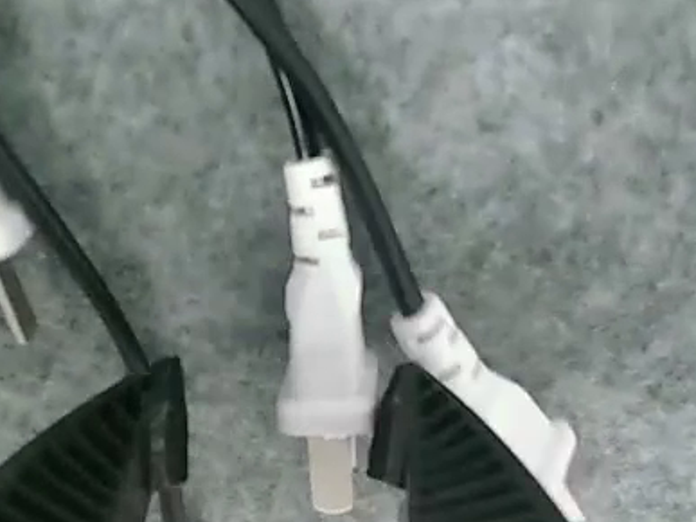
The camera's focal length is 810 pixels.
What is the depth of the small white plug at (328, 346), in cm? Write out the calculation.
Real size: about 5.7 cm
Edge pixels: (323, 512), (334, 166)
Size in the image = sqrt((334 - 323)^2 + (512 - 166)^2) = 346 px
Distance = focal length * real size / size in the image = 810 * 5.7 / 346 = 13.3 cm
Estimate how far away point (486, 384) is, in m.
0.142
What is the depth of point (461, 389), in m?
0.141
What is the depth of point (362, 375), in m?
0.128
